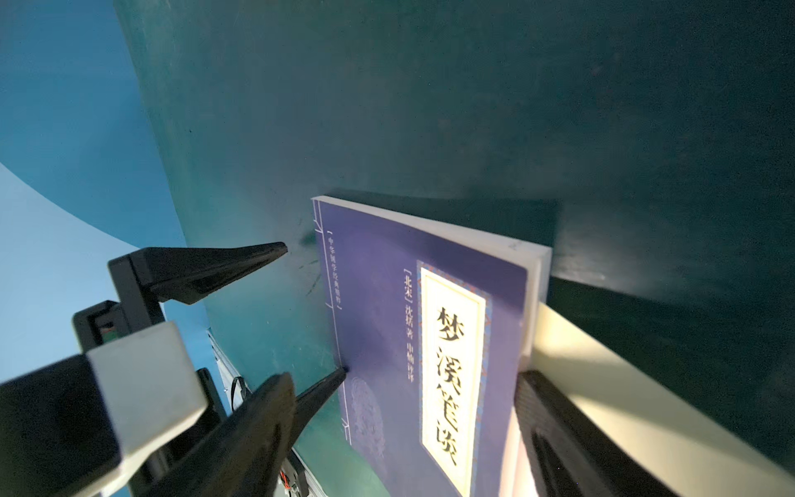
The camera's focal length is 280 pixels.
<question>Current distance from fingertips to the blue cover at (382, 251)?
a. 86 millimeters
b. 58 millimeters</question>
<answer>b</answer>
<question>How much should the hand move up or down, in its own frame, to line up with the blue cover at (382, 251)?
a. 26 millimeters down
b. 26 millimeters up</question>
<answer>b</answer>
